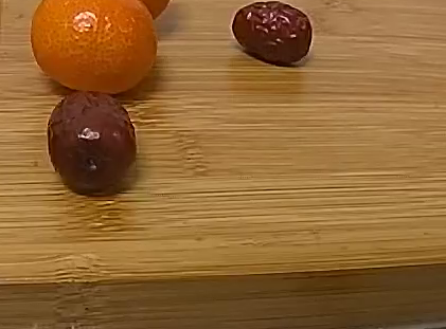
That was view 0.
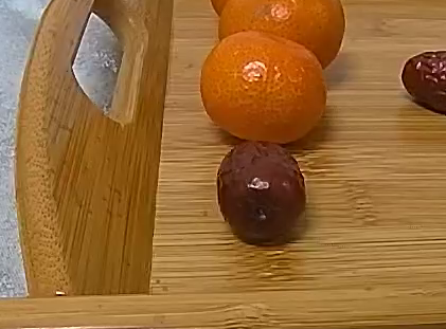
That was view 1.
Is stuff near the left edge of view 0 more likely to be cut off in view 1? no
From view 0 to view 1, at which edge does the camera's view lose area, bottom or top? bottom
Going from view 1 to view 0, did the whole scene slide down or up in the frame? up
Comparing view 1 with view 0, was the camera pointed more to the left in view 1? yes
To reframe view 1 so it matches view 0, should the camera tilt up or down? down
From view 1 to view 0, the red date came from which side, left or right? right
